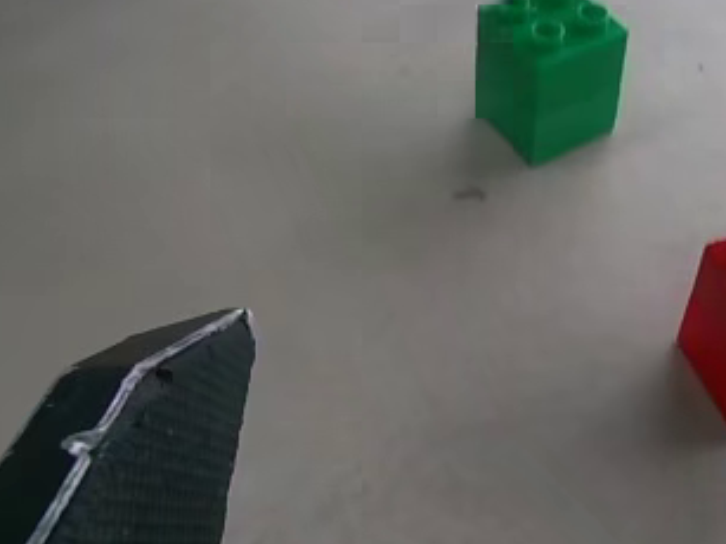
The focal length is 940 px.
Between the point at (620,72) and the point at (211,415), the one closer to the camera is the point at (211,415).
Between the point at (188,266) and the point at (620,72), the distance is 13.0 cm.
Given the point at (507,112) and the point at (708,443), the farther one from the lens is the point at (507,112).
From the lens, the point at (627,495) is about 19.6 cm away.
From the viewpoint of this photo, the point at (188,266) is 24.6 cm away.
